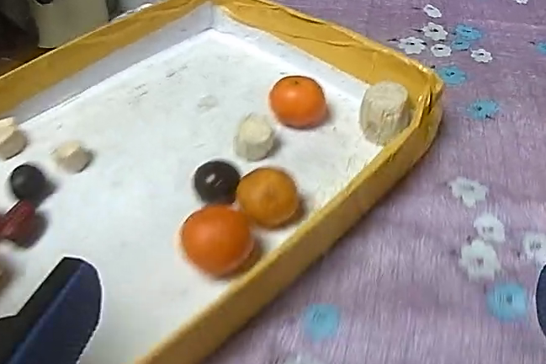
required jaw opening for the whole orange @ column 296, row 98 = 34 mm
